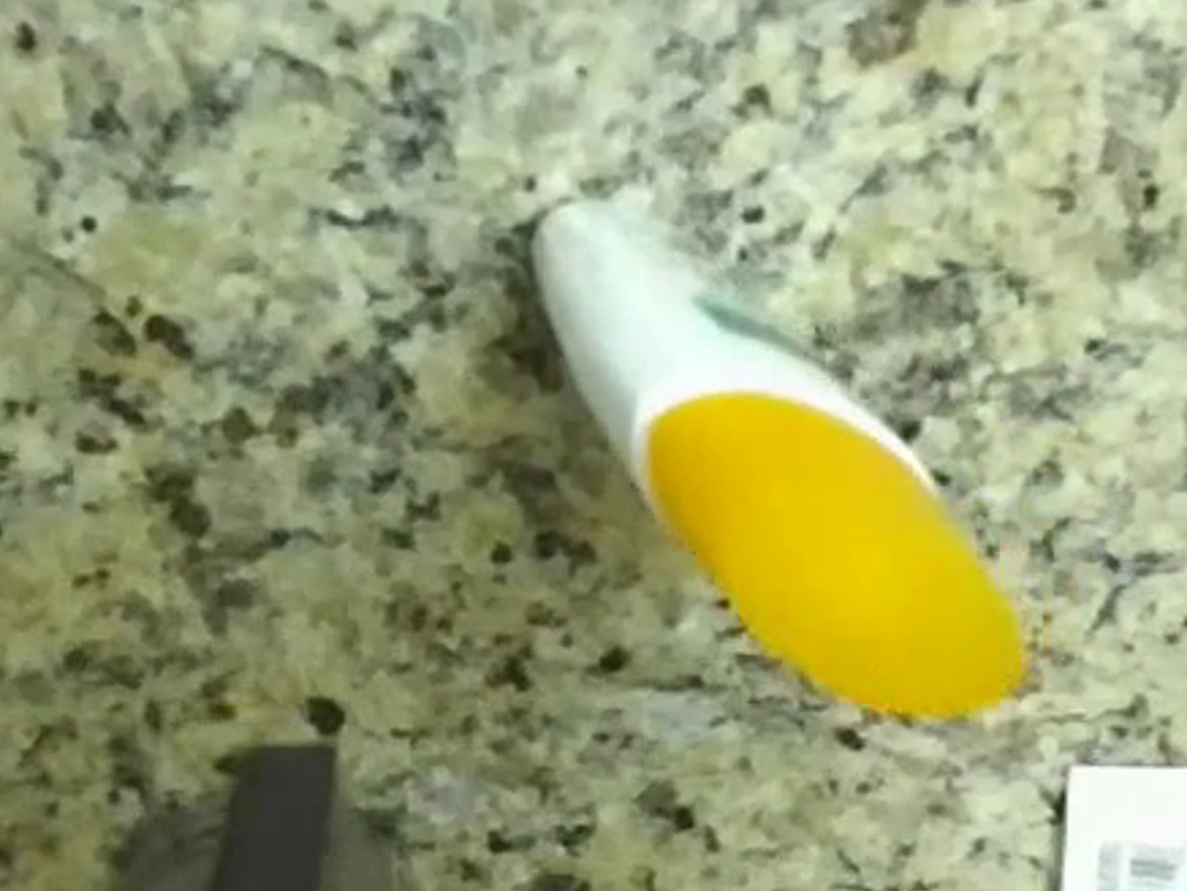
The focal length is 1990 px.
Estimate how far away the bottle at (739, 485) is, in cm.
21.3
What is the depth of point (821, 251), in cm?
29.6
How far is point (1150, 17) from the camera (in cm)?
28.7
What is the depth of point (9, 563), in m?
0.30
